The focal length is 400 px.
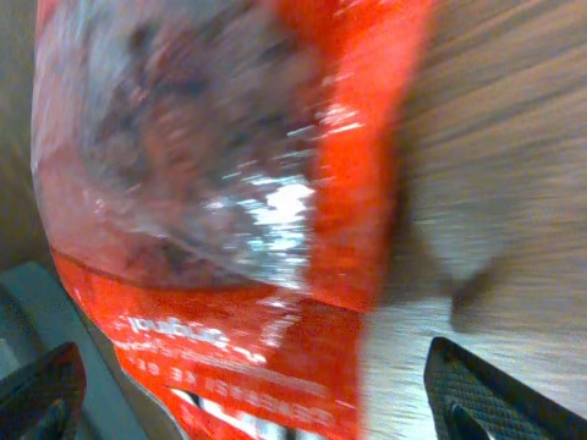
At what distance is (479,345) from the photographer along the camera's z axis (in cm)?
10.0

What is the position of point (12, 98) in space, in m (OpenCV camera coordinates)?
(-0.142, -0.062, 0.187)

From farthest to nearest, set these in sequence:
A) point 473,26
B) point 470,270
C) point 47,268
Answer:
point 47,268 > point 470,270 > point 473,26

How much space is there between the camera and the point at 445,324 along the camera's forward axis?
103mm

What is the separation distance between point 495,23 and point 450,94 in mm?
14

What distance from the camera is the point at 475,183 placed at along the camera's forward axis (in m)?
0.085

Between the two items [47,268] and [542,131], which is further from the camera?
[47,268]

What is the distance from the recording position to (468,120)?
80 mm

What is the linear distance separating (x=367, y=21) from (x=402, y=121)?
2.2cm

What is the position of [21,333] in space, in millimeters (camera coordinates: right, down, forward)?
(-168, 70, 230)

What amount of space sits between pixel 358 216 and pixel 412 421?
7.5 cm

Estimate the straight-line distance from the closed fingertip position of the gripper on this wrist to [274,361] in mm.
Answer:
7

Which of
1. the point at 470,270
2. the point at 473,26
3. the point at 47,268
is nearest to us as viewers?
the point at 473,26

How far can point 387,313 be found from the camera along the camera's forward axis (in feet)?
0.369

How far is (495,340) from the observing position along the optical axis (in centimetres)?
9.7

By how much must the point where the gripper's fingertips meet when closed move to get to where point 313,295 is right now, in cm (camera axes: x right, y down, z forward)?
(1.4, -1.6, 0.0)

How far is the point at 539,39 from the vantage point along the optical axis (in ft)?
0.227

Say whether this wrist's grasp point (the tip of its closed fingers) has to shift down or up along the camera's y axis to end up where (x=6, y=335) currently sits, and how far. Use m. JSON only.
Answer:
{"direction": "down", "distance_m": 0.036}

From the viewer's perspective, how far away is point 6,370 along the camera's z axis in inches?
8.60

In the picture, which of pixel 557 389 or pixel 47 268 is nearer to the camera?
pixel 557 389

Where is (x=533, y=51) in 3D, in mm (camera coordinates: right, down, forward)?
(40, -28, 70)

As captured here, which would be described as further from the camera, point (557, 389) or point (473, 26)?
point (557, 389)

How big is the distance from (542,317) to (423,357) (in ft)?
0.109

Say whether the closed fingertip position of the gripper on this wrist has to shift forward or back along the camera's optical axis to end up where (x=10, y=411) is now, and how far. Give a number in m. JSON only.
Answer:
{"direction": "back", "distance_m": 0.032}

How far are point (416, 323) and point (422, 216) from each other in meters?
0.032

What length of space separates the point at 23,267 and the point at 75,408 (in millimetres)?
226

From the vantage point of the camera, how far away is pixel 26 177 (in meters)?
0.219
